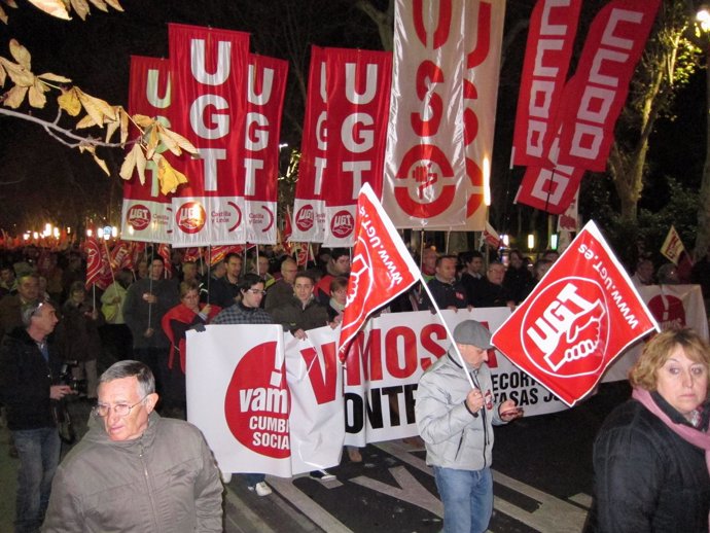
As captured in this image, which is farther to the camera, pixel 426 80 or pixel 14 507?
pixel 426 80

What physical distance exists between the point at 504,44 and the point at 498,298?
10.8 metres

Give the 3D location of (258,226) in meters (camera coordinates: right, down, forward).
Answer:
(-1.33, -0.55, 8.38)

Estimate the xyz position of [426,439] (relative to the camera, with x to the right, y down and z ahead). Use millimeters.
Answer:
(434, 1052, 3670)

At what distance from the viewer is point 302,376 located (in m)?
5.76

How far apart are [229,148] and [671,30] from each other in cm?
1719

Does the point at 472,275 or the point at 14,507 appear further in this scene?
the point at 472,275

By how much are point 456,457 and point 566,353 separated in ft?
2.99

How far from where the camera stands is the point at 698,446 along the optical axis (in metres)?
2.29

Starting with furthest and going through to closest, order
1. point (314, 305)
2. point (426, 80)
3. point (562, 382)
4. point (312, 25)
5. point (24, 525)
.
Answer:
point (312, 25) > point (426, 80) > point (314, 305) > point (24, 525) > point (562, 382)

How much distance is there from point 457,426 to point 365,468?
2.83 meters

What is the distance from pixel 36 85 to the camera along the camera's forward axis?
275 cm

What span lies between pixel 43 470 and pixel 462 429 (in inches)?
127

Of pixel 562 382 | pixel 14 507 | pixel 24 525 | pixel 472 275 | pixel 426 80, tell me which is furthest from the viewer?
pixel 472 275

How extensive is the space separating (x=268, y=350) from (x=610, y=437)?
3737 millimetres

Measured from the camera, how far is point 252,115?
8320mm

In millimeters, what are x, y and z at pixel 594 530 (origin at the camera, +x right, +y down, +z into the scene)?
(969, 1069, 2449)

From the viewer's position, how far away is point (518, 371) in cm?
730

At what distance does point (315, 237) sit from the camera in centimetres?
984

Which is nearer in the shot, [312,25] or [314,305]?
[314,305]

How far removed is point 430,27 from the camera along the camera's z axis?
26.7 feet

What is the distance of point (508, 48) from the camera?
65.8ft

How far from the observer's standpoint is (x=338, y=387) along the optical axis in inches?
234
